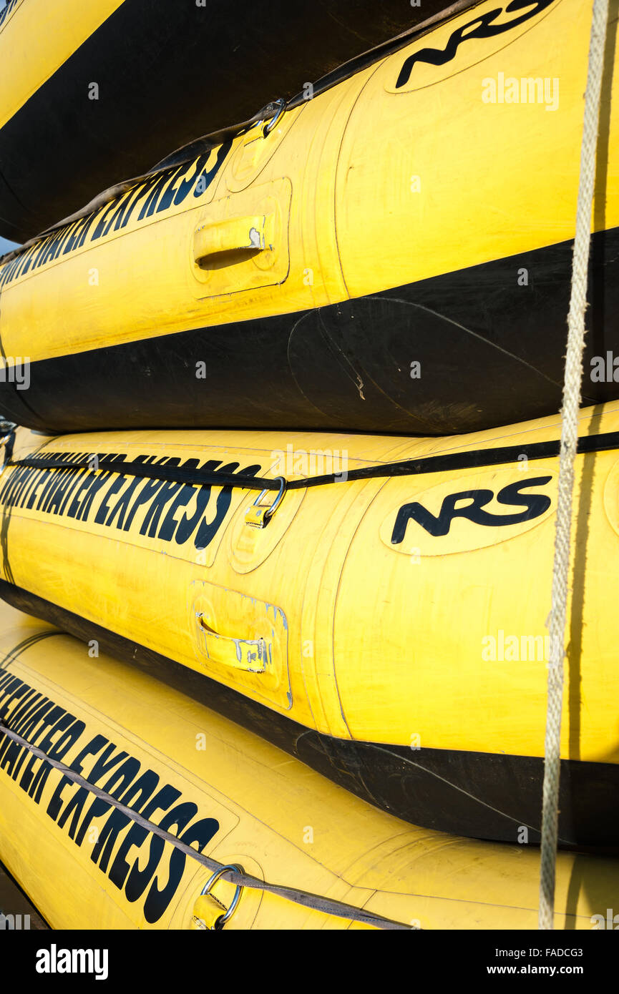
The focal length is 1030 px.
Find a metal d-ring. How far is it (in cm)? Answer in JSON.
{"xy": [236, 892], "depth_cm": 107.8}
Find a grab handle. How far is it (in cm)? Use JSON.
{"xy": [233, 237], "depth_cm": 116.4}
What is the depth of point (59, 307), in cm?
158.2
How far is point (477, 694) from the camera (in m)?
0.919
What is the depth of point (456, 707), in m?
0.935
